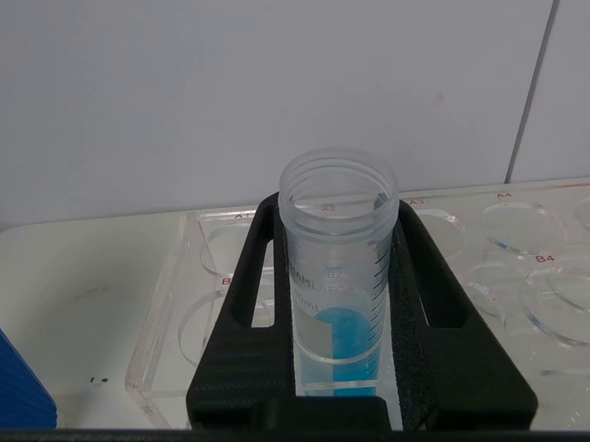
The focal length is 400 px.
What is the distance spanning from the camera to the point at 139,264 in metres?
0.281

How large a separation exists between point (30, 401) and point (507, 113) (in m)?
0.303

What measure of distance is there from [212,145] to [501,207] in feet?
0.658

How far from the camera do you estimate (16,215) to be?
0.310 metres

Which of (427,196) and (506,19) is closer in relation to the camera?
(506,19)

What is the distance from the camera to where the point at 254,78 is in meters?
0.237

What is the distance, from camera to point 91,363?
0.741 feet

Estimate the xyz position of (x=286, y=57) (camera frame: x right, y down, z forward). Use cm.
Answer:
(-0.5, -9.5, 22.9)

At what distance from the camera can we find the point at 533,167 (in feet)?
0.915

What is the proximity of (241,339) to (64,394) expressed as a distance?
0.191 meters

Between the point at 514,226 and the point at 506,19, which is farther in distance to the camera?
the point at 514,226

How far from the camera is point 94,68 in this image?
235 millimetres

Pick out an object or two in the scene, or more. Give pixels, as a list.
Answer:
- blue-pigment tube [338, 270]

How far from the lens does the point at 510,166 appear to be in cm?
28.1

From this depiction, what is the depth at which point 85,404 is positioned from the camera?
207mm

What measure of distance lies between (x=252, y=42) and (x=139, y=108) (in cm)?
8.6

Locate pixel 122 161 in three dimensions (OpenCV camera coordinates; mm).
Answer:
(-121, -42, 278)

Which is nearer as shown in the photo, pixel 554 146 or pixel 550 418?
pixel 550 418
